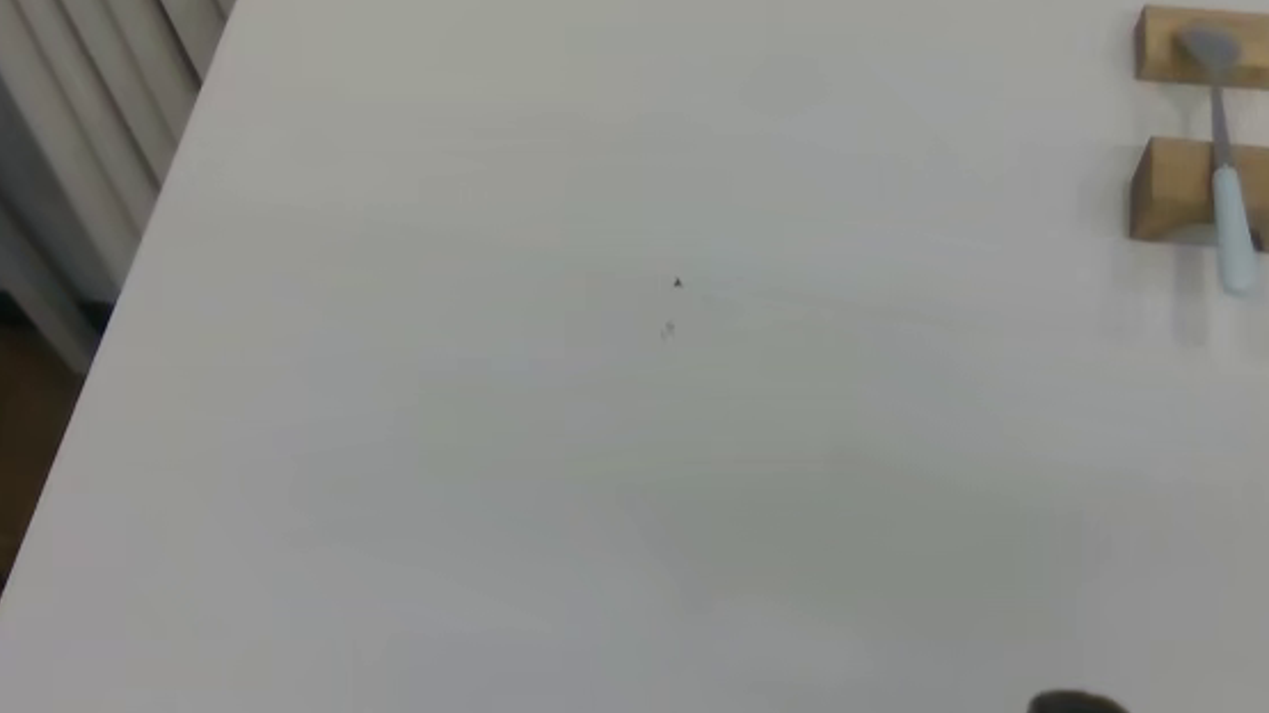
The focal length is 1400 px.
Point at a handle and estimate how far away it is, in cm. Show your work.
Position in the image: (1238, 250)
Edges: (1229, 167), (1240, 295)
Size in pixels = √((1240 - 1229)² + (295 - 167)²) = 128 px
Real size ≈ 5.0 cm
Distance = focal length × real size / size in pixels = 1400 × 5.0 / 128 = 54.7 cm
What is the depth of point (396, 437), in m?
0.530
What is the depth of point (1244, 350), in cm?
54.0
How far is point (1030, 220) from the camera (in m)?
0.569
